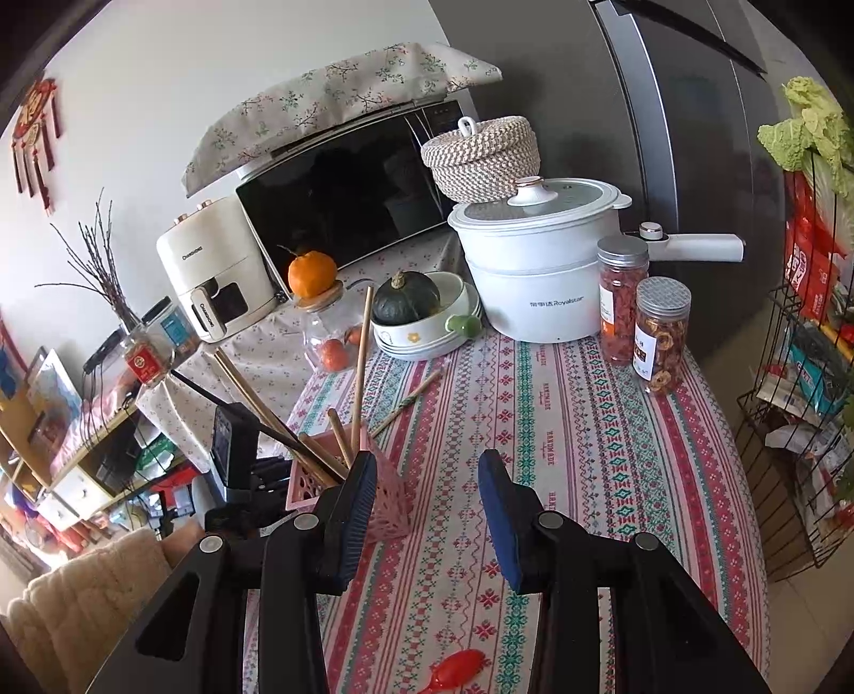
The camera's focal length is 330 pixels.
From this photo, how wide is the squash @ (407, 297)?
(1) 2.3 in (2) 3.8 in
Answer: 2
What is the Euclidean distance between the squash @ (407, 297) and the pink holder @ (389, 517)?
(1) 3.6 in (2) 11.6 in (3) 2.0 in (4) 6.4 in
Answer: 2
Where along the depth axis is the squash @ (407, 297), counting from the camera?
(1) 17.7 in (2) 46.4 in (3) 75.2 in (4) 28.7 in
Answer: 1
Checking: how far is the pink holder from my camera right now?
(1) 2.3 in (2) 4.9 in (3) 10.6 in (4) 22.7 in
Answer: 3
